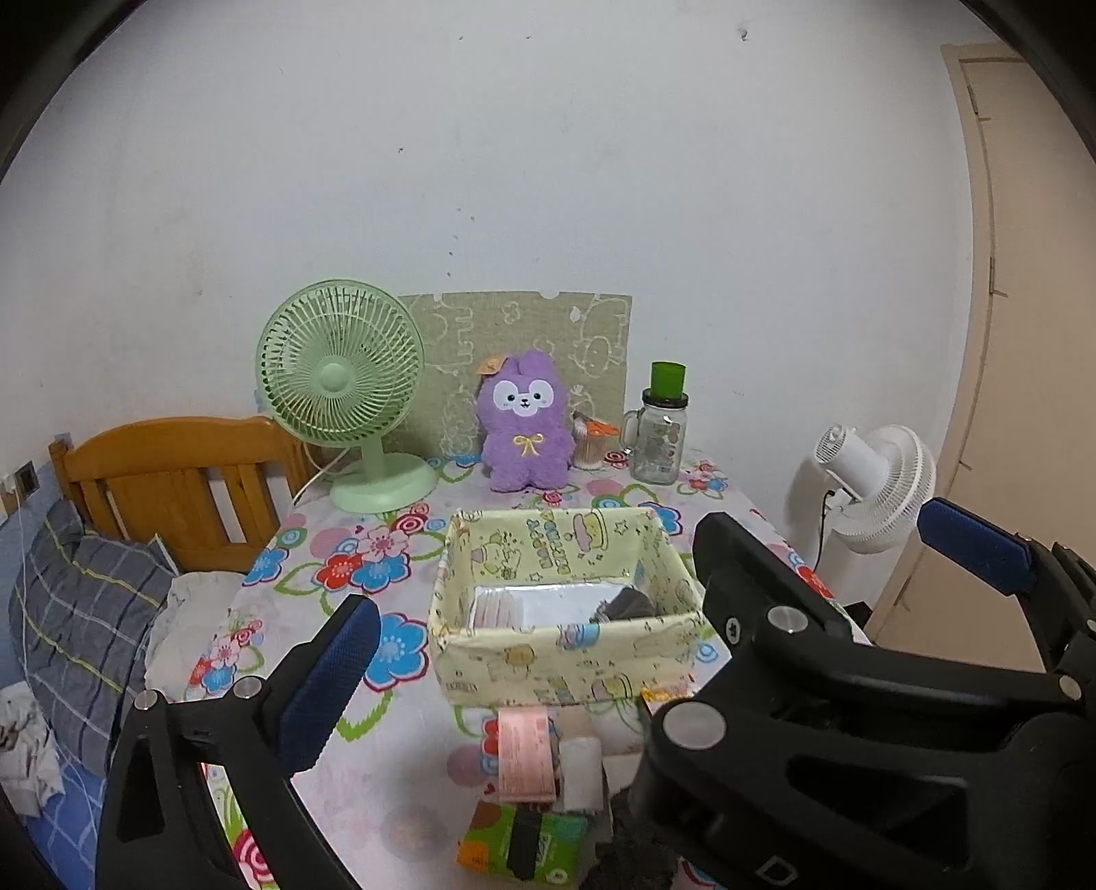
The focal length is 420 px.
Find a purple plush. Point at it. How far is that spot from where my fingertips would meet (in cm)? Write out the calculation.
Where the fingertips would meet: pixel (551, 587), depth ~ 13.1 cm
Purple plush: pixel (522, 403), depth ~ 62.7 cm
Forward = object depth - fingertip depth = 62.7 - 13.1 = 49.6 cm
Right of the fingertips ~ -4.4 cm
Down from the fingertips ~ -14.6 cm
Total distance = sqrt(forward**2 + right**2 + down**2) = sqrt(49.6**2 + (-4.4)**2 + (-14.6)**2) = 51.9 cm
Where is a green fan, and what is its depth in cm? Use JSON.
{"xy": [340, 350], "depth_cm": 42.9}
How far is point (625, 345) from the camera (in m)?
0.706
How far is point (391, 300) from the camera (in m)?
0.436
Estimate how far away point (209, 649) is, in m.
0.309
